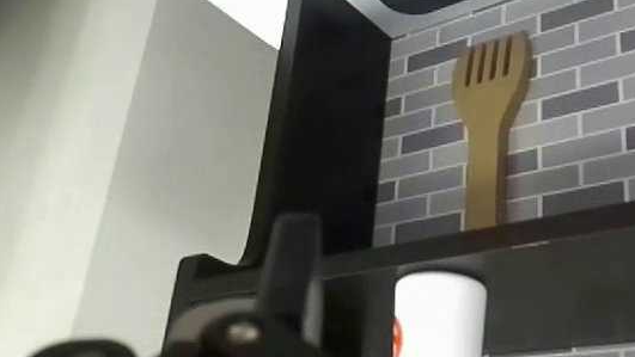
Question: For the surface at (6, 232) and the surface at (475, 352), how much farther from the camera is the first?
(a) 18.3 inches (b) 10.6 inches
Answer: a

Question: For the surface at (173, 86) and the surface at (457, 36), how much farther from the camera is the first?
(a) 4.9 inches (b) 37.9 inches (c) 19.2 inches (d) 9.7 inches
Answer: d

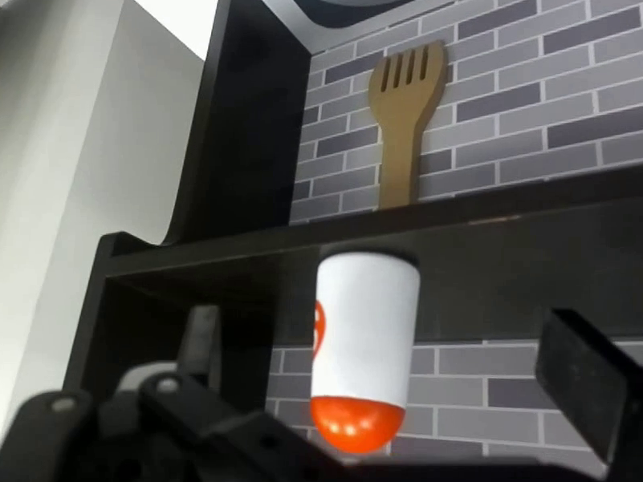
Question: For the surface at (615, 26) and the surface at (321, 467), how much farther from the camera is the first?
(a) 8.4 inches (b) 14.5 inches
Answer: a

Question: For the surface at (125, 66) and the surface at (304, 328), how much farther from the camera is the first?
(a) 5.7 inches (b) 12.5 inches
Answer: b

